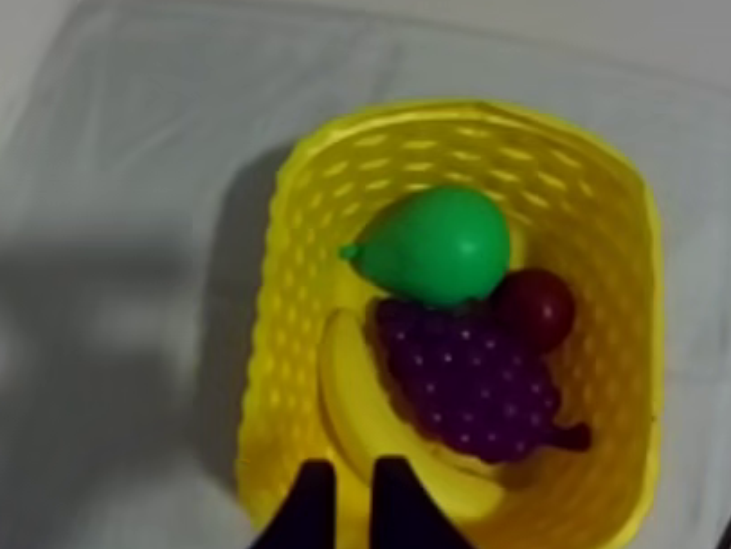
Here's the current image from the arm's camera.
To stack the small red fruit located at (541, 306) on top of the banana, which way across the picture must the small red fruit located at (541, 306) be moved, left or right?
=> Left
If the gripper were lined up over the banana but meant to reach the small red fruit located at (541, 306), which way should it shift in the image, right or left?
=> Right
If this image loads line by line from the bottom up, which of the banana or the green pear appears on screen first?
=> The banana
